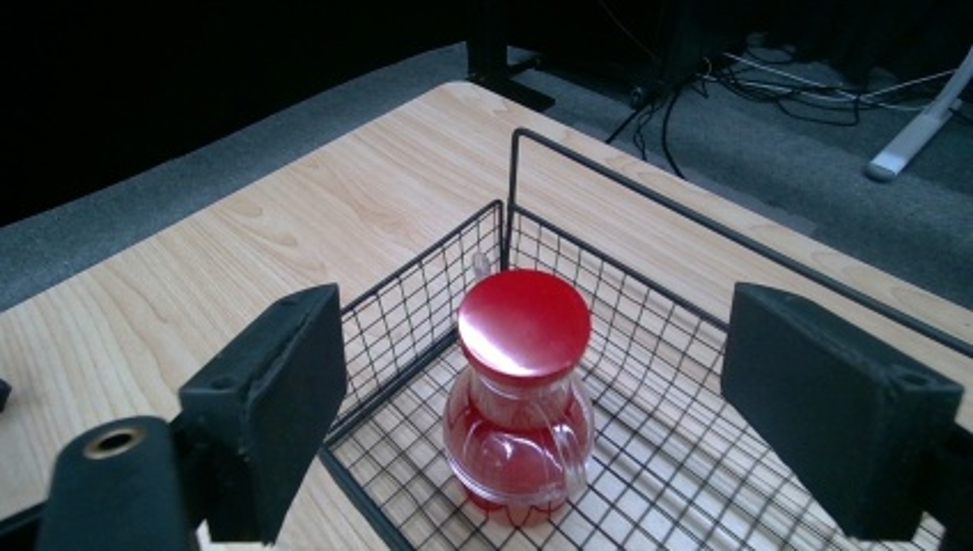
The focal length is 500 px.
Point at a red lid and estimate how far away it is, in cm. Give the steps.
Position in the image: (524, 317)
Edge pixels: (460, 327), (590, 327)
Apparent size = 590 - 460 = 130 px
Physical size ≈ 4.1 cm
Depth = focal length * physical size / apparent size = 500 * 4.1 / 130 = 15.8 cm
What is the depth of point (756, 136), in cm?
147.8
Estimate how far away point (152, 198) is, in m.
1.29
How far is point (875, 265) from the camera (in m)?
1.14
